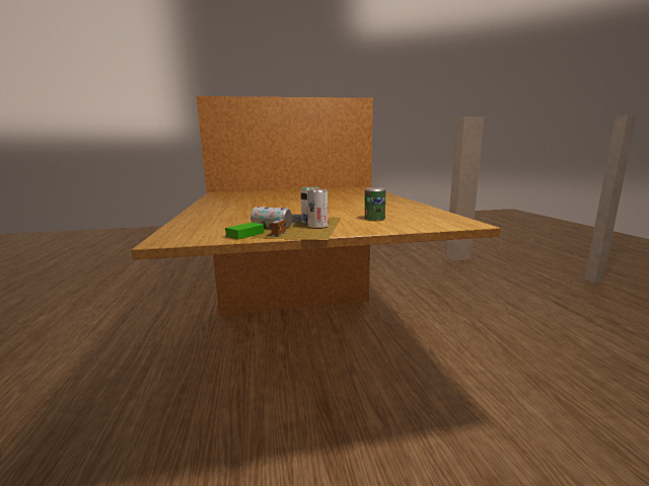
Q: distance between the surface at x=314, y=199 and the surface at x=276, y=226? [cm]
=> 16
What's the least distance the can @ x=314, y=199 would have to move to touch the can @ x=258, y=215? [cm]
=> 5
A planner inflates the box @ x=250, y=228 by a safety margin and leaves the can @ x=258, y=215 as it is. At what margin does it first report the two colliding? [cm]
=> 3
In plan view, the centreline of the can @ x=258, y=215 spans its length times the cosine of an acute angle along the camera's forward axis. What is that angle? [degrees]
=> 69
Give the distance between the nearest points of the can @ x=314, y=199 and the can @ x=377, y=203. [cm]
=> 16
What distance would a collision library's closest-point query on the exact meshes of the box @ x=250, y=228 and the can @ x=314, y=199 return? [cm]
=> 15
